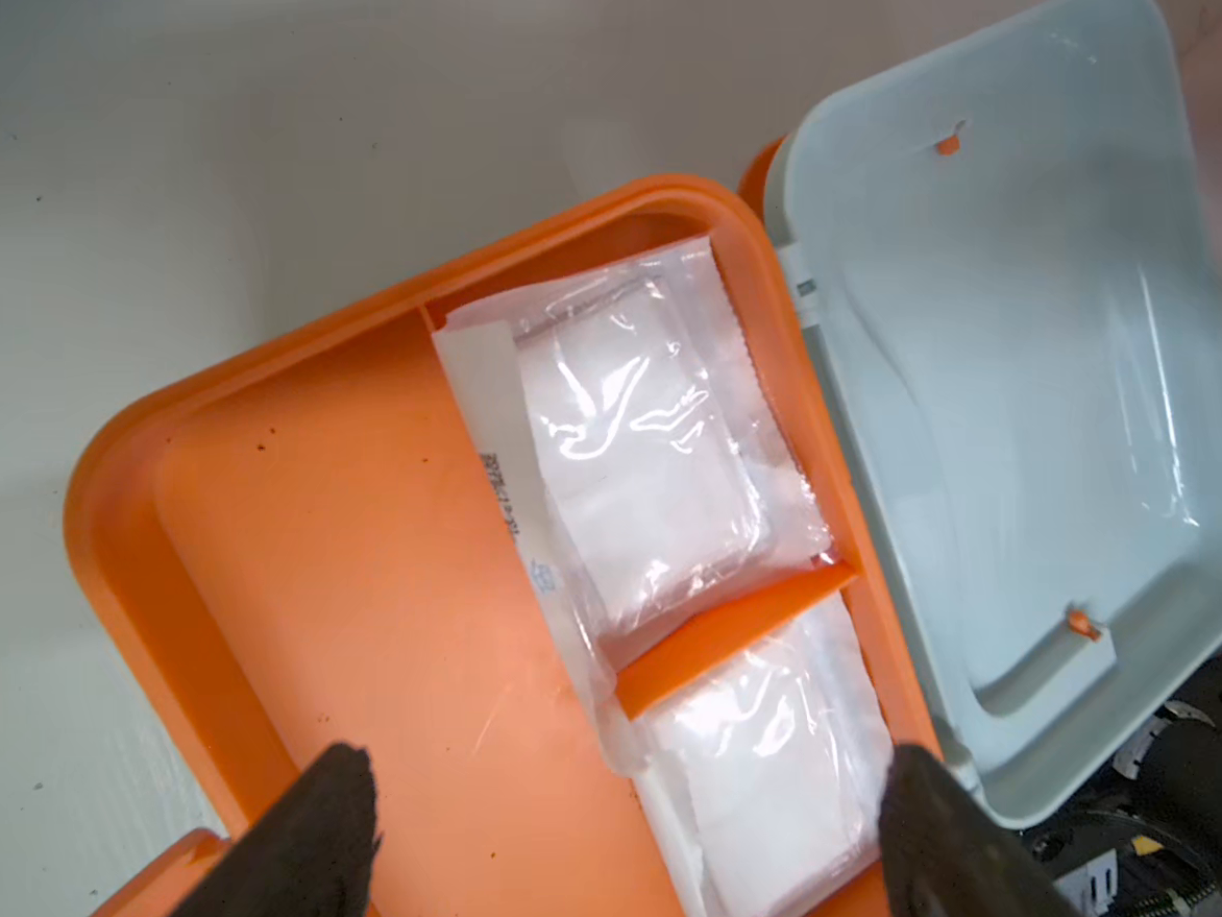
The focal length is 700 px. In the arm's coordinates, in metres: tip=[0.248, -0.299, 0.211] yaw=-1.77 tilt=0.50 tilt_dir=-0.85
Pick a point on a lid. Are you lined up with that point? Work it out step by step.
Lid: at (969, 392)
Going straight down, the gripper lands at: (546, 615)
Gap right in the picture ≈ 0.147 m
Gap up in the picture ≈ 0.037 m
Picture right, in the arm's axes = (cos(yaw), sin(yaw)) = (cos(-1.77), sin(-1.77)) = (-0.198, -0.980)
Picture up, in the arm's axes = (-sin(yaw), cos(yaw)) = (0.980, -0.198)
Move = gap right * picture right + gap up * picture up = 0.147 * (-0.198, -0.980) + 0.037 * (0.980, -0.198) = (0.007, -0.151) m
New position = tip + move = (0.248, -0.299) + (0.007, -0.151) = (0.255, -0.450) m
Distance to move = sqrt(0.007^2 + (-0.151)^2) = 0.151 m
Lined up (within 0.02 m)? 0.151 >= 0.02, so no
